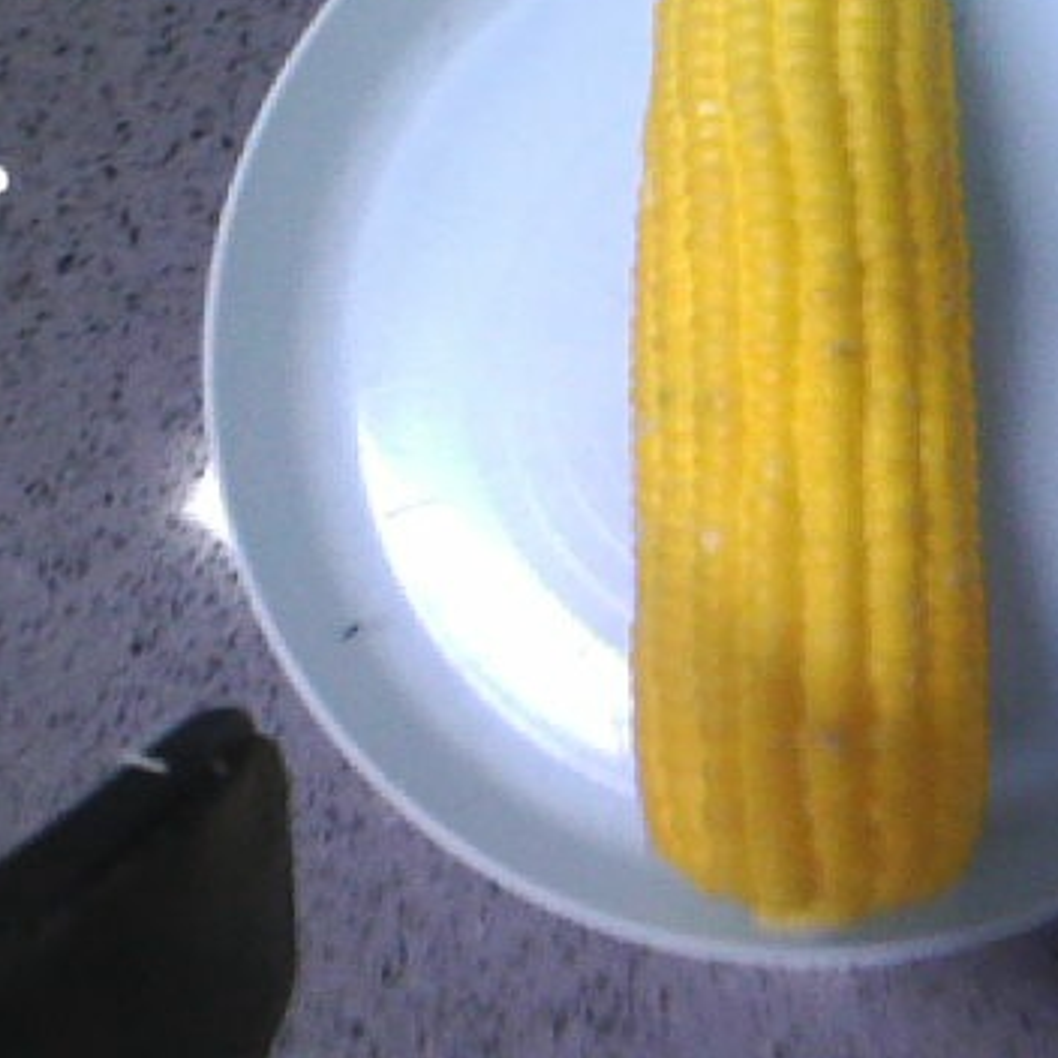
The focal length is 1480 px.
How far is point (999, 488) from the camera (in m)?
0.235
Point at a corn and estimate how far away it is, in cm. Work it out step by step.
Location: (813, 662)
Endpoints: (635, 324), (968, 314)
Apparent size = √((968 - 635)² + (324 - 314)²) = 333 px
Actual size ≈ 4.6 cm
Depth = focal length × actual size / apparent size = 1480 × 4.6 / 333 = 20.4 cm
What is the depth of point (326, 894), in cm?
24.5
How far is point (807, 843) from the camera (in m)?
0.192
